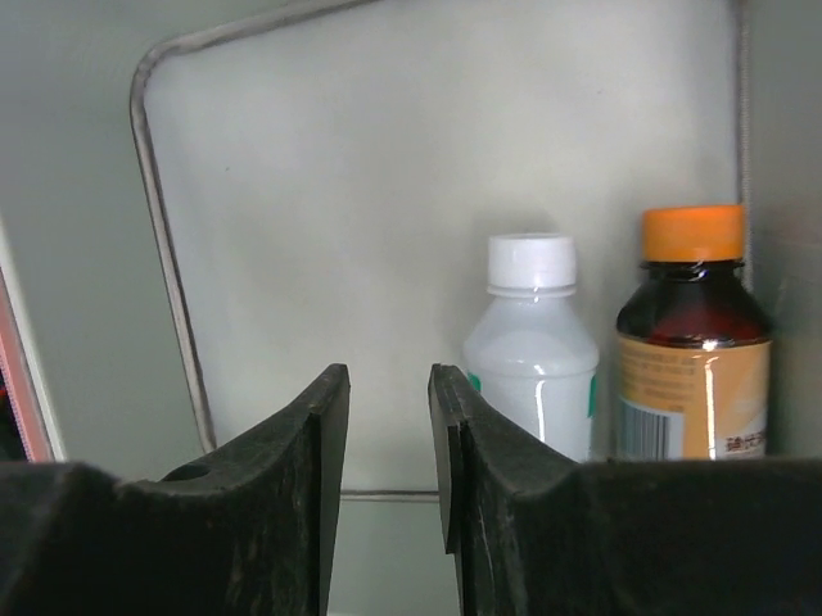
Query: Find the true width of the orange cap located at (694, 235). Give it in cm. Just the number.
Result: 1.6
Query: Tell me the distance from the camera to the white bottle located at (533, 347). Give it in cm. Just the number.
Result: 15.9
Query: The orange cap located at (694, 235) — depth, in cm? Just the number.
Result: 14.7
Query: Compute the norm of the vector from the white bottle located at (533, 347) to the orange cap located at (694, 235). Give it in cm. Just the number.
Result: 5.7
